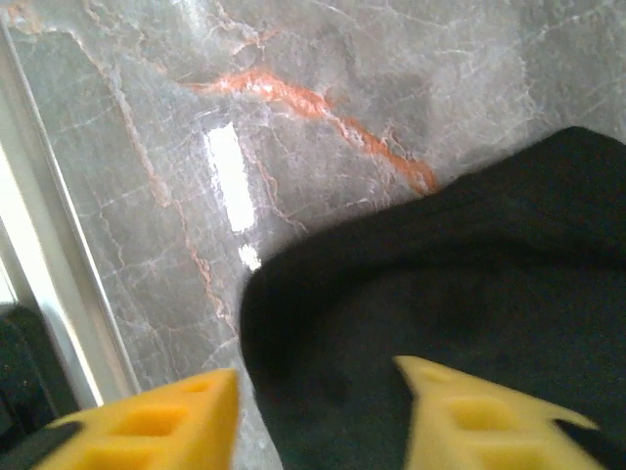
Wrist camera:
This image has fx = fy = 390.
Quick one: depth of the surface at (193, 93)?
0.112 meters
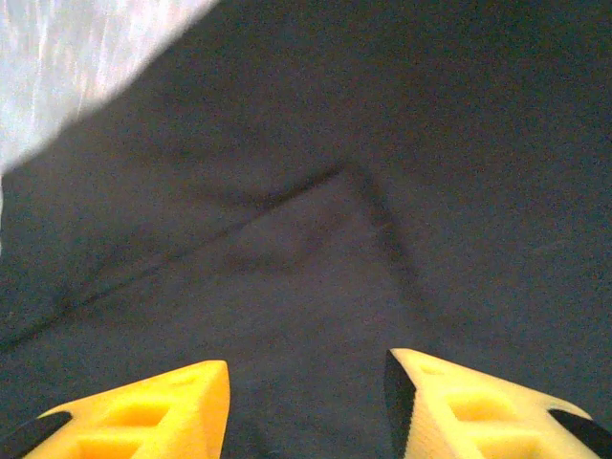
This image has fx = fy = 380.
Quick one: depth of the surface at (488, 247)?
0.147 meters
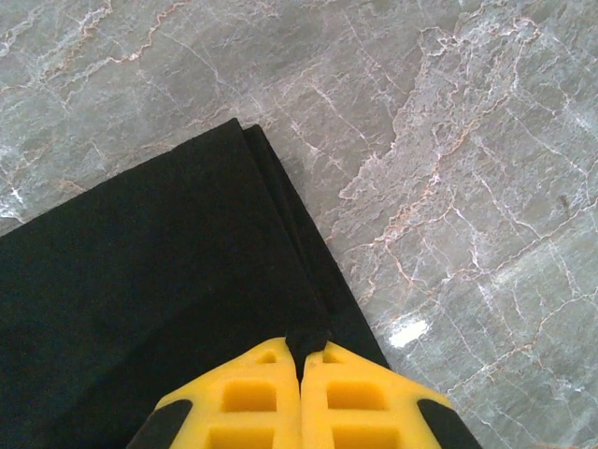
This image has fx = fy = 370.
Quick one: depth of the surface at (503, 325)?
0.143 meters
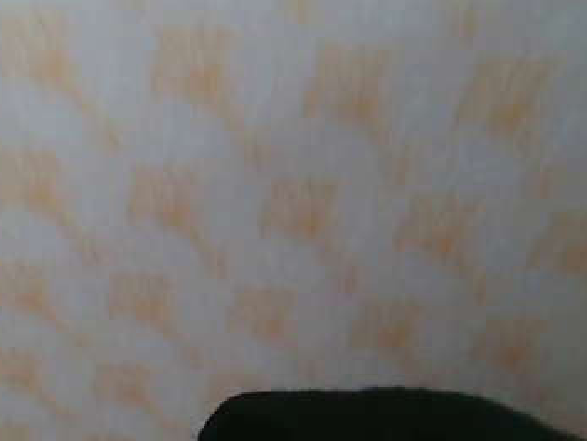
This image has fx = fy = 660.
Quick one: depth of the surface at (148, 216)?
0.450 meters
